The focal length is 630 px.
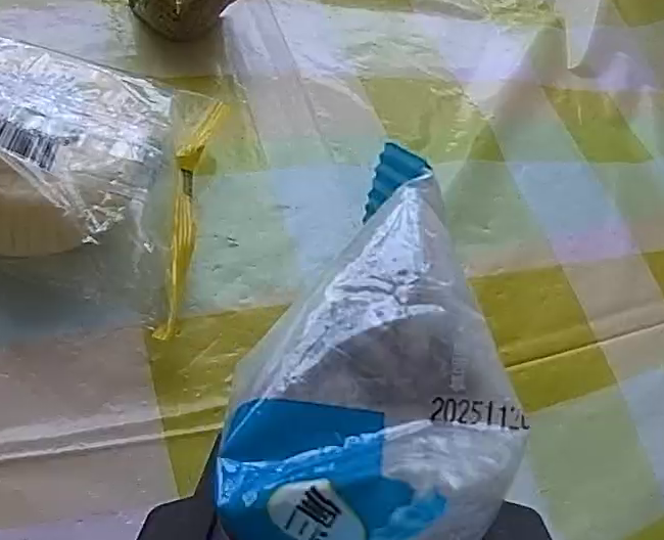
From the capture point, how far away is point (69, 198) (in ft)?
0.52

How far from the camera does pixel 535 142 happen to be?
0.29 meters

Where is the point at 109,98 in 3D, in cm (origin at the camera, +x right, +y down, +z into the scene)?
(-6.8, -5.3, 18.0)

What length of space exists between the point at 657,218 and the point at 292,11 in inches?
8.35

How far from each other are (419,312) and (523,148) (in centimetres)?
21.9

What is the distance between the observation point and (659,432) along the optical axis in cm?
21.9

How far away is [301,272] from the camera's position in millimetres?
212

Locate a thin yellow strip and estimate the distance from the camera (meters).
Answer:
[183, 216], 0.192 meters

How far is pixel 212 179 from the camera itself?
0.22m

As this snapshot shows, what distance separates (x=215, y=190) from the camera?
220 millimetres

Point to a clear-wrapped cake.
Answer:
(37, 165)

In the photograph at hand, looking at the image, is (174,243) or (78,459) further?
(174,243)

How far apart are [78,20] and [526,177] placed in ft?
0.71

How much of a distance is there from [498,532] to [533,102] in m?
0.27

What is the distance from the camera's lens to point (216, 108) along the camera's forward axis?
0.796 feet

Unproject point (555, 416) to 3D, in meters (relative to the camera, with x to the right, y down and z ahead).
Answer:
(0.079, 0.052, 0.209)

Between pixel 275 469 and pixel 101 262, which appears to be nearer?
pixel 275 469

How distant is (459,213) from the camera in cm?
24.9
